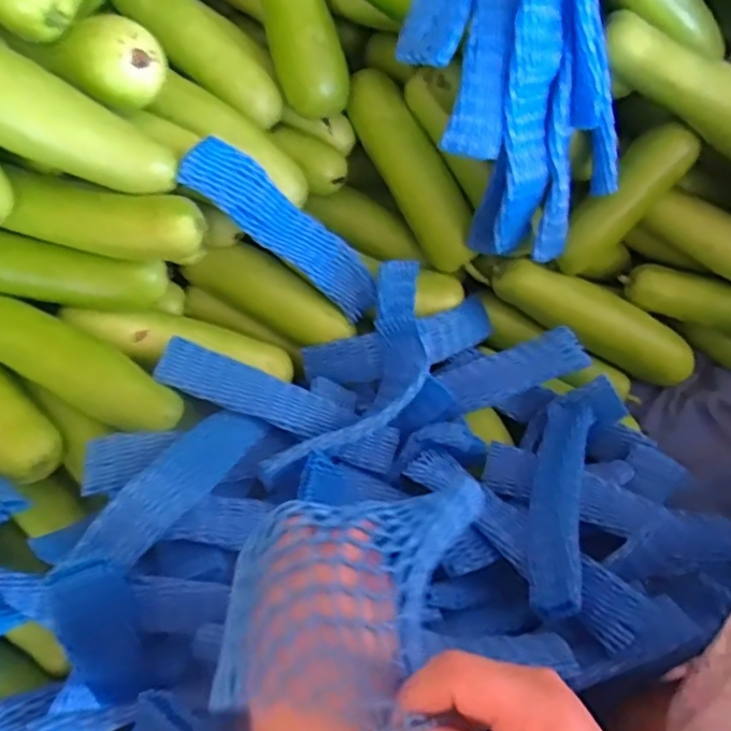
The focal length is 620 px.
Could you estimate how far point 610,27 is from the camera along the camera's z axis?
56.8 centimetres

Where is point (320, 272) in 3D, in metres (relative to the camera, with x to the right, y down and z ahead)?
(-0.044, -0.092, 0.619)

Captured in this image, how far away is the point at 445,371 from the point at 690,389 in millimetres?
298

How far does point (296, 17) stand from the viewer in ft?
1.977

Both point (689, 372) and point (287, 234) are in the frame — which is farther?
point (689, 372)

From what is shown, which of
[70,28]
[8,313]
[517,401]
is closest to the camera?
[70,28]

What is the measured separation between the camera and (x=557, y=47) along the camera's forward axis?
1.745 ft

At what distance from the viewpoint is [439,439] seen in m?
0.607

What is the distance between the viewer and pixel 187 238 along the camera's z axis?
51.2cm

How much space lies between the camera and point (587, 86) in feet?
1.802

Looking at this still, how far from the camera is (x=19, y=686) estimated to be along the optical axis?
1.952ft

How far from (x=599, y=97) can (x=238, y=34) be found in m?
0.357

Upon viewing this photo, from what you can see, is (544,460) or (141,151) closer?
(141,151)

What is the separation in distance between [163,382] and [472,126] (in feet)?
1.154

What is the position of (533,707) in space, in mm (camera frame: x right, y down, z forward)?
(68, 138, 252)

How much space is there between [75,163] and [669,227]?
1.931 ft

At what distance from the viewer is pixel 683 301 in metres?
0.691

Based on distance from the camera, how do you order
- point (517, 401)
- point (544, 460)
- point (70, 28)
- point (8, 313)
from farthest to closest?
point (517, 401)
point (544, 460)
point (8, 313)
point (70, 28)

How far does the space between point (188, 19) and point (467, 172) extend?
31.0 cm

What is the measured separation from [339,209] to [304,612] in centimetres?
52.8

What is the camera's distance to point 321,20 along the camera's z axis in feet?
1.994

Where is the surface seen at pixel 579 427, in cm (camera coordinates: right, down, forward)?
(21.3, 6.1, 61.9)

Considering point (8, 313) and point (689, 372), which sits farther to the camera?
point (689, 372)
